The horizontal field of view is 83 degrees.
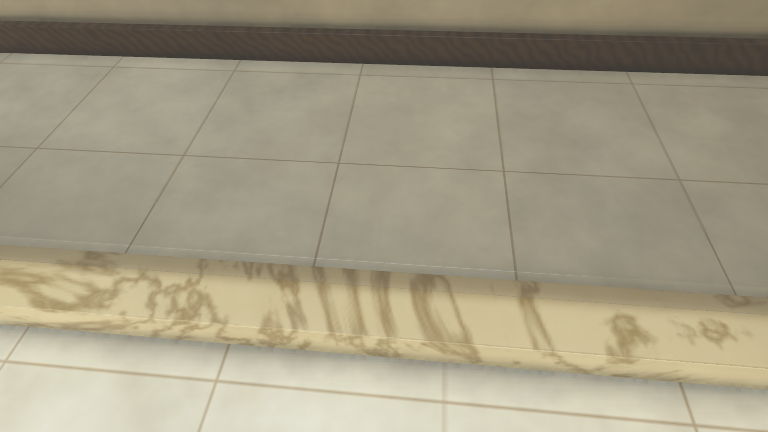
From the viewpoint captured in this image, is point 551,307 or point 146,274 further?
point 146,274

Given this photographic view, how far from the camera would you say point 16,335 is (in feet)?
2.038

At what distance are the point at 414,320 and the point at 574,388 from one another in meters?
0.222

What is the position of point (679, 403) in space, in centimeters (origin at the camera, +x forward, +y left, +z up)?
(54.0, -36.8, -23.3)

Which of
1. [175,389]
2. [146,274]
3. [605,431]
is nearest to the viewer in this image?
[605,431]

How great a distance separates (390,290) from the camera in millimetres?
586

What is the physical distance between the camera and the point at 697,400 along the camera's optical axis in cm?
54.2

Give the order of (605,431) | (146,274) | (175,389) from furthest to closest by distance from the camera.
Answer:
1. (146,274)
2. (175,389)
3. (605,431)

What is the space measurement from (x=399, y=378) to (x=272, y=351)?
17.8 centimetres

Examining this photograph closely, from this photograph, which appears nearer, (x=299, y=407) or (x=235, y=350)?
(x=299, y=407)

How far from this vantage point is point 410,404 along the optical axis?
547 mm

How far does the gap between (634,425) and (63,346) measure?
76.0 cm

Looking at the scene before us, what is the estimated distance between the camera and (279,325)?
1.825 ft

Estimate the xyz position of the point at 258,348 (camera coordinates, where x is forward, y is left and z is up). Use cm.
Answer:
(60.0, 17.4, -18.3)

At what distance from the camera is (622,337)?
0.535m

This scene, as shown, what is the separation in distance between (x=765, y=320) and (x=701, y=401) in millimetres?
130

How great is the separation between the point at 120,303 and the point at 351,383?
1.076ft

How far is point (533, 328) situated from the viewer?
54.5 centimetres

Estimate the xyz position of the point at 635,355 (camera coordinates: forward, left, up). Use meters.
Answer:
(0.520, -0.301, -0.167)

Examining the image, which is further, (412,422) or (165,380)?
(165,380)

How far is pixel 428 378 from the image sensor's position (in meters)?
0.567

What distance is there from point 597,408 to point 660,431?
0.071 metres

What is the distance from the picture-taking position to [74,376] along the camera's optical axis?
580 mm
